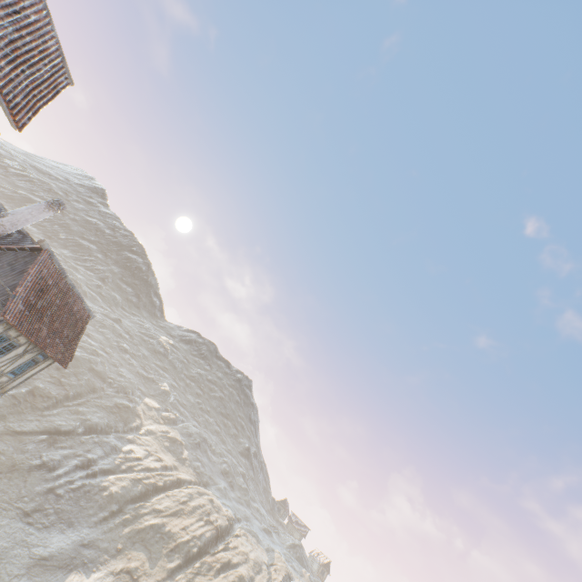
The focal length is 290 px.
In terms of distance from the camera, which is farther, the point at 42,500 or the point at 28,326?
the point at 42,500

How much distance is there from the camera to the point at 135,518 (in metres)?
32.5

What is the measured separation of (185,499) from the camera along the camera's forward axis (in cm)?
4050

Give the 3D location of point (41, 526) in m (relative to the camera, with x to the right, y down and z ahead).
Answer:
(-21.77, 20.58, 25.38)

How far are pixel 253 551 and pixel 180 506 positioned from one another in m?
13.2

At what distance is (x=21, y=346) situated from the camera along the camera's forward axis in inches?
581

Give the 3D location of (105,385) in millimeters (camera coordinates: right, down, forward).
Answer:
(-31694, 16040, 49594)

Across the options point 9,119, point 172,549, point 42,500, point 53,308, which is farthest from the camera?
point 172,549

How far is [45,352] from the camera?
16.0 metres

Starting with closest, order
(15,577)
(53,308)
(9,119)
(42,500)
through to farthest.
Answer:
(9,119) < (53,308) < (15,577) < (42,500)

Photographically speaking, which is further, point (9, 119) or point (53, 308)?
point (53, 308)

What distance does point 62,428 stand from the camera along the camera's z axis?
114 feet

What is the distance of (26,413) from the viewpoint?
1296 inches

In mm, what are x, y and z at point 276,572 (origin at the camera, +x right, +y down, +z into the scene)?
(-2050, 40924, 42312)

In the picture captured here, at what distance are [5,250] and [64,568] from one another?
27.1 m

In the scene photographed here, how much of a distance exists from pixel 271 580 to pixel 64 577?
2867 cm

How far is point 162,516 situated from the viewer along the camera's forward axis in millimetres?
35219

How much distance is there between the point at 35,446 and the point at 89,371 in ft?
61.9

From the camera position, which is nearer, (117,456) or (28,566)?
(28,566)

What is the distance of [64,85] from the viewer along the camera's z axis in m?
11.5

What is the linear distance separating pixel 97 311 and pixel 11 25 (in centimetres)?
7659

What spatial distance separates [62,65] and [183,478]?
170ft

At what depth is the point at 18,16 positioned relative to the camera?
9.05m
